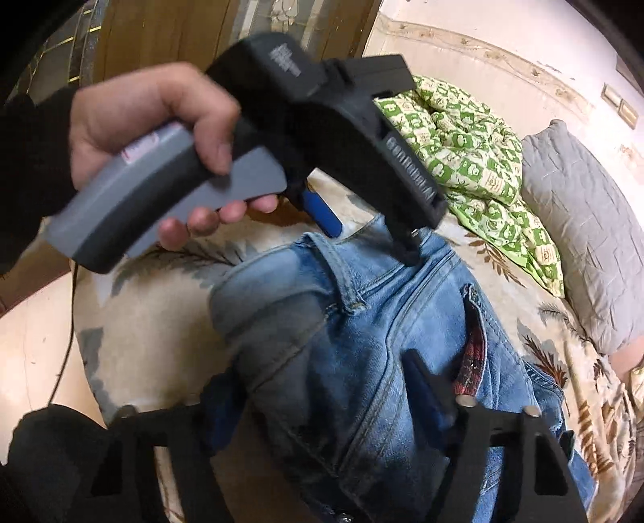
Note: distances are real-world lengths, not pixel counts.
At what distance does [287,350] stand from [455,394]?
0.213 ft

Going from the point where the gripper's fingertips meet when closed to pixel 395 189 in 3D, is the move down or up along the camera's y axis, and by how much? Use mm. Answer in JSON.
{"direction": "up", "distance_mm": 76}

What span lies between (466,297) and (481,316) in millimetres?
16

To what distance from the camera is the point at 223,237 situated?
0.19 meters

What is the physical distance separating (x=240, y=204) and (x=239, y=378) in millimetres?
75

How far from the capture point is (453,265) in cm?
15.1

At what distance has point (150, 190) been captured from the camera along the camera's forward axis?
71mm

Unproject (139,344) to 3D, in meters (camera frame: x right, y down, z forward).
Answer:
(-0.115, 0.038, 0.118)

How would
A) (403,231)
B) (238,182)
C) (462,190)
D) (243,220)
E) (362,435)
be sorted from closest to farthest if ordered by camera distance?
1. (362,435)
2. (238,182)
3. (403,231)
4. (243,220)
5. (462,190)

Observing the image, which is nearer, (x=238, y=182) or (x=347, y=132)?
(x=347, y=132)

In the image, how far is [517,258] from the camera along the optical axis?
0.35 meters

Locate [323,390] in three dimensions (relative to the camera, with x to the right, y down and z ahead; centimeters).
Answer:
(-0.1, 3.9, 8.6)

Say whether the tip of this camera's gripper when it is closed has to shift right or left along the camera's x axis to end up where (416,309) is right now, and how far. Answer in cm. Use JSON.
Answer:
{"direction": "right", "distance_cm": 4.4}

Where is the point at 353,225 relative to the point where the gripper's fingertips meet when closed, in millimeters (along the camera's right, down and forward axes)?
(28, -96, 118)

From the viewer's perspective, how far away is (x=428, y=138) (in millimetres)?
387

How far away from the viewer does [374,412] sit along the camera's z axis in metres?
0.08

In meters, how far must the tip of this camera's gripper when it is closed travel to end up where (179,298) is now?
0.10

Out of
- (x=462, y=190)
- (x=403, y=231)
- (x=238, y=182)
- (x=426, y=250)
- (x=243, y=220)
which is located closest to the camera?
(x=238, y=182)

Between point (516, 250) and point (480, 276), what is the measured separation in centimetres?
18.1

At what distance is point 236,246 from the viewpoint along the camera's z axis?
0.19m

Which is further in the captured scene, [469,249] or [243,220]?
[469,249]

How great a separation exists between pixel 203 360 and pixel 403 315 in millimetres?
110

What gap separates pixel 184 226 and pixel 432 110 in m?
0.61

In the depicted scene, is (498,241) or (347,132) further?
(498,241)

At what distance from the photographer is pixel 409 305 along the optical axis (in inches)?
4.53

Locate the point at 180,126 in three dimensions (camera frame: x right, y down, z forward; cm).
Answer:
(-5.7, -6.1, 7.0)

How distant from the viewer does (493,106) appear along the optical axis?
537mm
